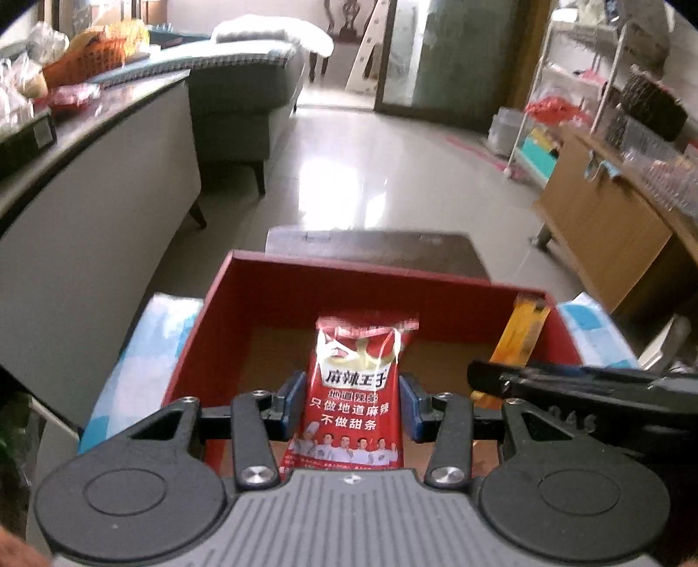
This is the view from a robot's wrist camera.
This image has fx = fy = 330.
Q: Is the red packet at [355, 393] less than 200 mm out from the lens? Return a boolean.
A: true
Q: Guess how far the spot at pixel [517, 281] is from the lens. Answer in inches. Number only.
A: 29.5
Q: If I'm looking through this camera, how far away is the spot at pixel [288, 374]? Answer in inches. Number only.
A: 9.8
